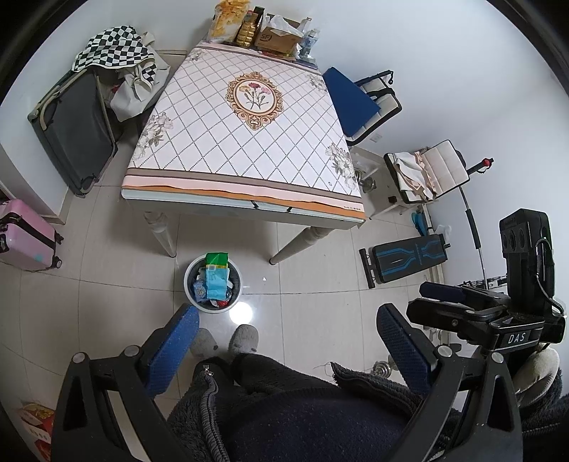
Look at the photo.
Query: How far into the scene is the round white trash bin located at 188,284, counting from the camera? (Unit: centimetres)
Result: 82.4 cm, roughly.
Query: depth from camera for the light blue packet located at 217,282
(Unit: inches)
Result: About 33.6 in.
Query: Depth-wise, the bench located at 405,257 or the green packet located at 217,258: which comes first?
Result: I'd say the green packet.
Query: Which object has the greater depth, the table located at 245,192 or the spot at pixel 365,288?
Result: It's the spot at pixel 365,288.
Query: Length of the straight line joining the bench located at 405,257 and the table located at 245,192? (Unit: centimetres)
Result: That's roughly 151.7 cm.
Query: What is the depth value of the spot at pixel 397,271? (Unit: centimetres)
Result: I'd say 152.2 cm.
